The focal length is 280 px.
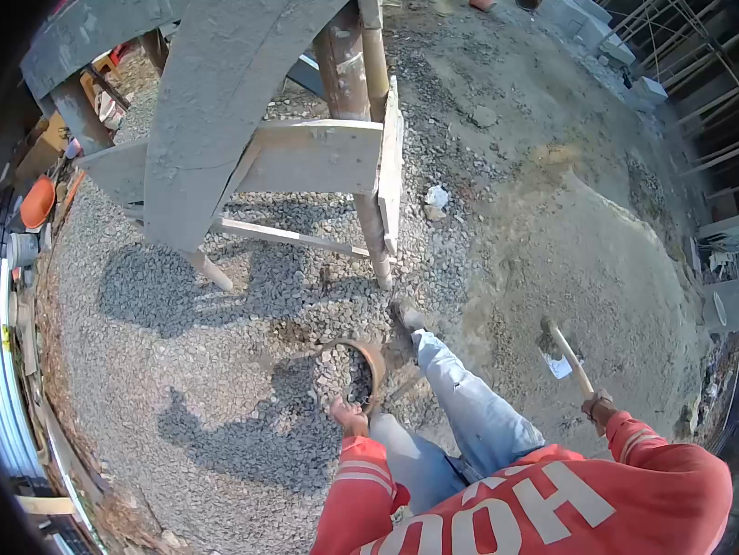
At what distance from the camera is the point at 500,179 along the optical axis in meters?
1.50

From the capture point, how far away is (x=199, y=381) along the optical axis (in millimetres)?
1122

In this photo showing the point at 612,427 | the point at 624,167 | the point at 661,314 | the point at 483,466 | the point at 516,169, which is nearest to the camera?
the point at 612,427

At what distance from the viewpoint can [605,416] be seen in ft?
1.30

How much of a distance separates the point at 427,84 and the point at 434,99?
0.489 feet

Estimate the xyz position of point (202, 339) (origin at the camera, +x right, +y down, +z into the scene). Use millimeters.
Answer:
(-813, 290, 1178)

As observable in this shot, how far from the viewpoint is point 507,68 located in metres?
1.77

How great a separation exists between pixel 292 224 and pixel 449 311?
88.4 cm

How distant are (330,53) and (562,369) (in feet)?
4.11

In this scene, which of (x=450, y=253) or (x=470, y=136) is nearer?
(x=450, y=253)

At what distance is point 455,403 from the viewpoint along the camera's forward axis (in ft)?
2.18

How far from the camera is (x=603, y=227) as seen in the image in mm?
1171

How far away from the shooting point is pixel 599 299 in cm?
105.9

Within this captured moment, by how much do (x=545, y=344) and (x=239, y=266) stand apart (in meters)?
1.44

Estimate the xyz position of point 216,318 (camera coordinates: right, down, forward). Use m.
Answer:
(-0.744, 0.192, 1.226)

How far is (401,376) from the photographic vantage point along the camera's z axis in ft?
4.26

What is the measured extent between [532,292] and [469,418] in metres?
0.92

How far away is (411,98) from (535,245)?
121.2 cm

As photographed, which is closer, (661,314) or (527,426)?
(527,426)

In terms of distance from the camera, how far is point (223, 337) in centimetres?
121.5

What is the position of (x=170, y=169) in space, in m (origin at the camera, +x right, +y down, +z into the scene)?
(-0.326, -0.171, 0.350)

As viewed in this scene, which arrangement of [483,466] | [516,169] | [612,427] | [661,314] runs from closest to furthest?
[612,427] → [483,466] → [661,314] → [516,169]

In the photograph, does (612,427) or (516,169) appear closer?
(612,427)
